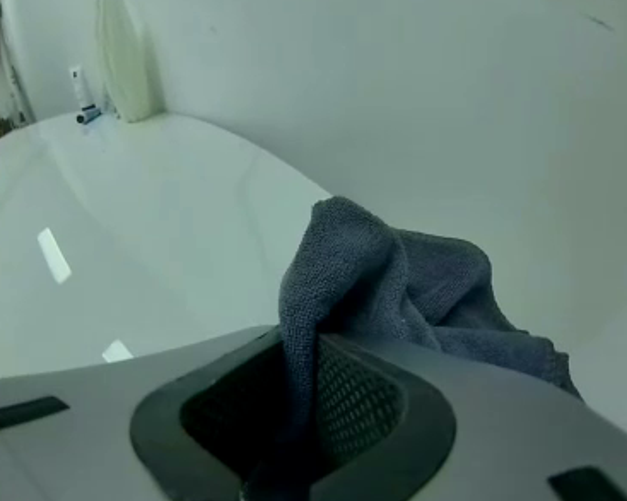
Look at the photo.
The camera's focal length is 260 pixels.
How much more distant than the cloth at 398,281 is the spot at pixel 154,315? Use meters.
0.026 metres farther.

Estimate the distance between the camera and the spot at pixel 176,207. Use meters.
Roughly 0.198 metres from the viewpoint.

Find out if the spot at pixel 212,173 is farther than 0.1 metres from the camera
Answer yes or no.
Yes.

